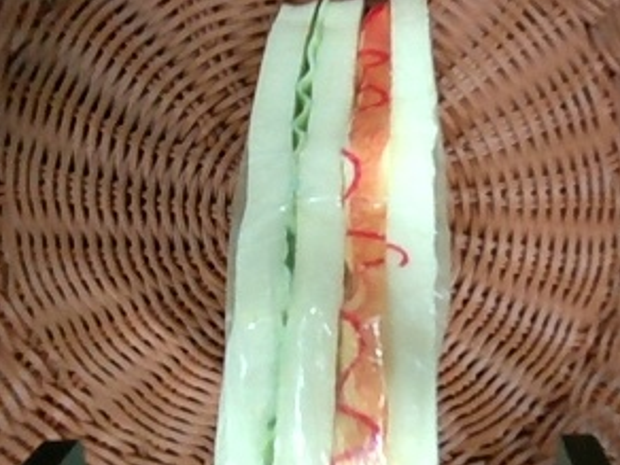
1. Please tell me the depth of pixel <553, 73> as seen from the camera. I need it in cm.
Approximately 26.1 centimetres.
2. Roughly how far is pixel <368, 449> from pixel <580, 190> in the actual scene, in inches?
Approximately 5.2 inches.
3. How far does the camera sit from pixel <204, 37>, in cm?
Approximately 27.4 centimetres.
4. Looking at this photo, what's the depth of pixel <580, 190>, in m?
Approximately 0.270 metres.
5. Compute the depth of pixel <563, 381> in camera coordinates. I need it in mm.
Approximately 291 millimetres.
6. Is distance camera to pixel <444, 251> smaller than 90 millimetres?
No.
